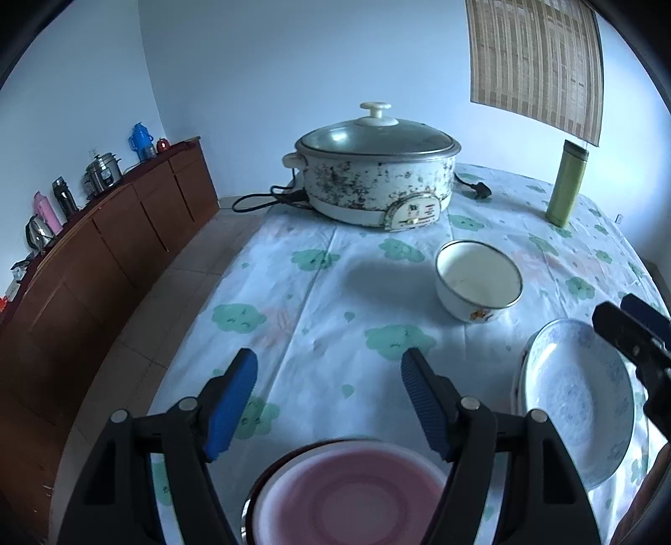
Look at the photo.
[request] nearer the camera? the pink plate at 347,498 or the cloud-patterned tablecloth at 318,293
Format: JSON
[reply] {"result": "pink plate"}
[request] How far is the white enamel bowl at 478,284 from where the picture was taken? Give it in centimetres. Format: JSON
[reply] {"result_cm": 28.4}
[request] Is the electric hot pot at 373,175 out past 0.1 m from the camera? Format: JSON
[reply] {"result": true}
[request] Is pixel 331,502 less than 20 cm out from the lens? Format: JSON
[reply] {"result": true}
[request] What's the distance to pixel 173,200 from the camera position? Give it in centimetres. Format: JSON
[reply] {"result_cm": 170.0}
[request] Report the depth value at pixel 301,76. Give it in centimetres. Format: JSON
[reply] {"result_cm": 130.6}
